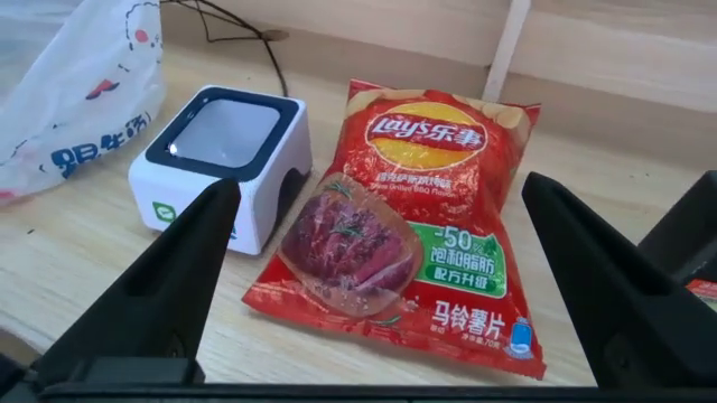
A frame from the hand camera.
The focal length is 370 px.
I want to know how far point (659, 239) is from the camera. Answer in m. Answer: 0.222 m
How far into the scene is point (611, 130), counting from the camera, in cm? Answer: 41.1 cm
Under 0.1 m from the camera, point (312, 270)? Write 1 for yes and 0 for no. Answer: 0
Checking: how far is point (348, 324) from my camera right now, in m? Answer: 0.215 m
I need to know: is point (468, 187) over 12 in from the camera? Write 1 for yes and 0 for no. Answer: 0
